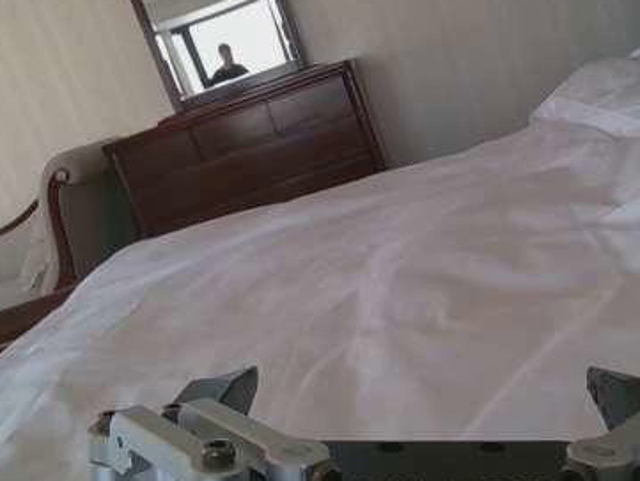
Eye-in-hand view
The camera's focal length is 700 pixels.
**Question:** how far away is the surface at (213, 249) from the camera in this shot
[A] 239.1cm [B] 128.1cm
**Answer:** B

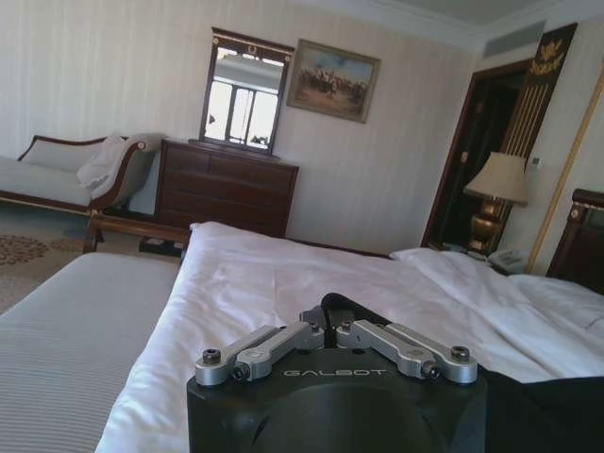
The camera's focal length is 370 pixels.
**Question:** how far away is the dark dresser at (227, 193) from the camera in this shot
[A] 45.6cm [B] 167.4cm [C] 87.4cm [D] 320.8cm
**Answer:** D

